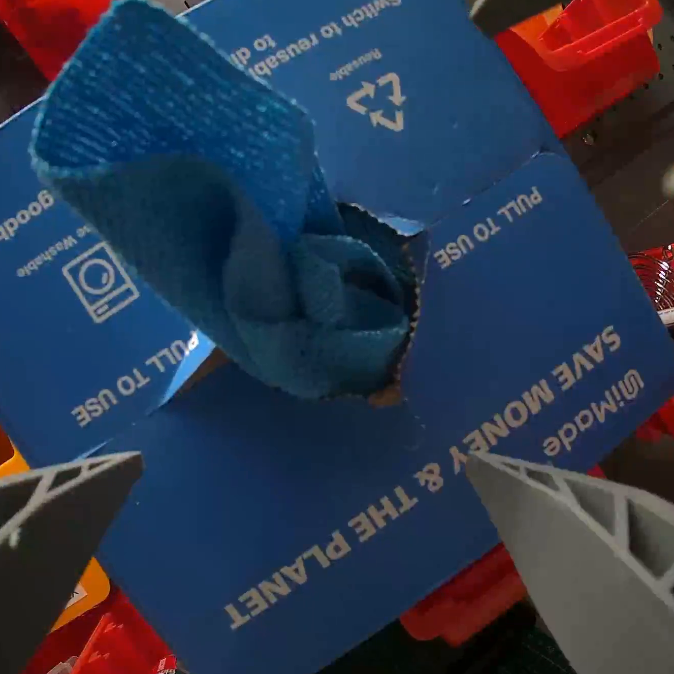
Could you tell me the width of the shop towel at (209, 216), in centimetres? About 4.4 cm across.
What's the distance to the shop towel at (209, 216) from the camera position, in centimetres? It's 9.1 cm away.
